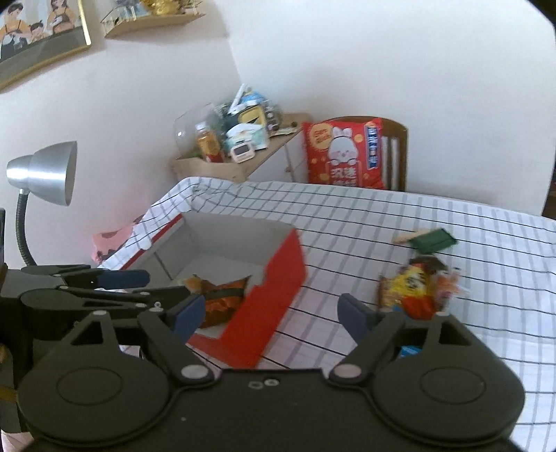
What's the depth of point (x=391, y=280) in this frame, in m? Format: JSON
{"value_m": 0.333}

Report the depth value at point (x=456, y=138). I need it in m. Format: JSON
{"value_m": 0.870}

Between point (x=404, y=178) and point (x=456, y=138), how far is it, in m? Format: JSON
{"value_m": 0.328}

